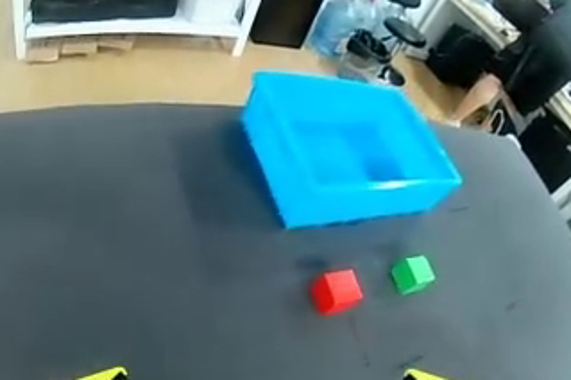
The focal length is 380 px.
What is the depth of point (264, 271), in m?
0.34
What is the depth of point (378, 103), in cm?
47.9
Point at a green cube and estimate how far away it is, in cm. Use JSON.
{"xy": [412, 275], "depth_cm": 36.0}
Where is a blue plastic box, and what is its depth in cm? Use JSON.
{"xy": [344, 149], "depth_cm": 46.4}
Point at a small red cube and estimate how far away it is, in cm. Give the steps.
Pixel: (337, 291)
Edge pixels: (312, 300), (357, 282)
Size in pixels = sqrt((357 - 312)^2 + (300 - 282)^2) = 48 px
Physical size: about 4.4 cm
Distance = focal length * physical size / size in pixels = 380 * 4.4 / 48 = 34.8 cm
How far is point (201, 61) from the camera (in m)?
1.67
